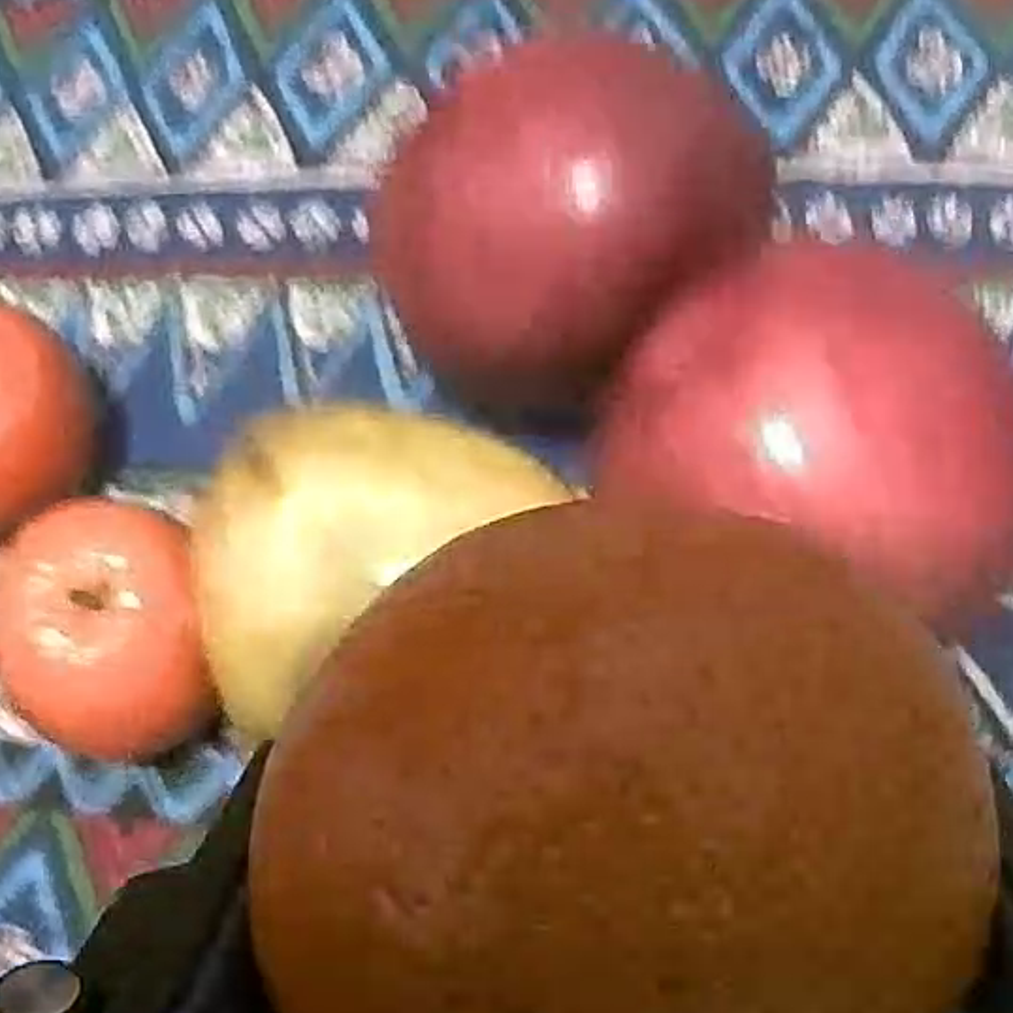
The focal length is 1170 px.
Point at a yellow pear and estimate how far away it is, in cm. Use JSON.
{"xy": [334, 543], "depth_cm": 15.8}
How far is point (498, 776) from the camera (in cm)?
7.5
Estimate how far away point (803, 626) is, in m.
0.081
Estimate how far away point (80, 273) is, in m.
0.249
